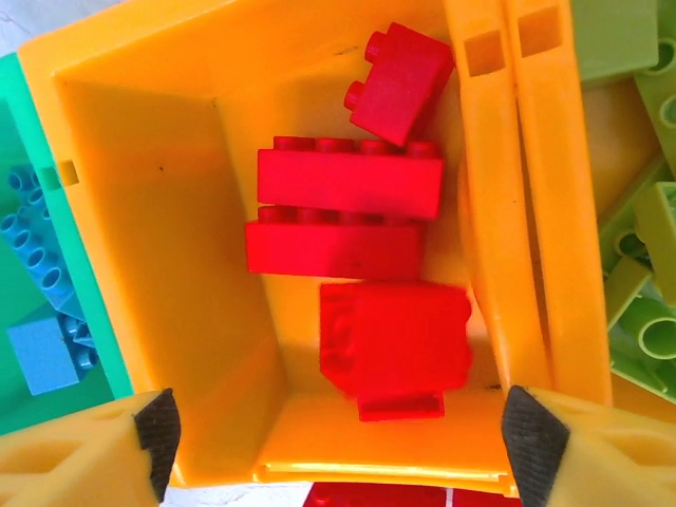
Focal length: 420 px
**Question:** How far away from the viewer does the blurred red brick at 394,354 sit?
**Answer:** 13.6 cm

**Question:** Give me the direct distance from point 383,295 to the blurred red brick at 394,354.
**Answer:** 2.0 cm

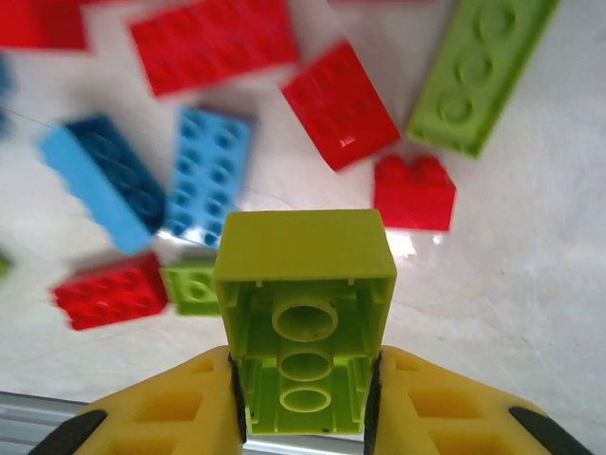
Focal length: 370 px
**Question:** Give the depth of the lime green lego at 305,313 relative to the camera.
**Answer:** 8.3 cm

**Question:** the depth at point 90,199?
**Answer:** 16.9 cm

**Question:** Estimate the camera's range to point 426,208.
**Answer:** 14.7 cm

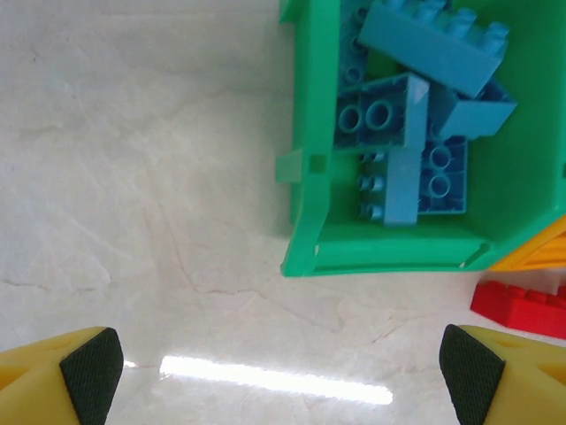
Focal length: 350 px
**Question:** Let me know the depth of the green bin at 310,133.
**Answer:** 12.9 cm

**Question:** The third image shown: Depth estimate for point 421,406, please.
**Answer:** 23.5 cm

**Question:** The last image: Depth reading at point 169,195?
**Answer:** 19.8 cm

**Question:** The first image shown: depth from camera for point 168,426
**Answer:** 8.8 cm

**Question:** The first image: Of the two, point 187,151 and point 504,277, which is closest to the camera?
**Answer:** Point 504,277

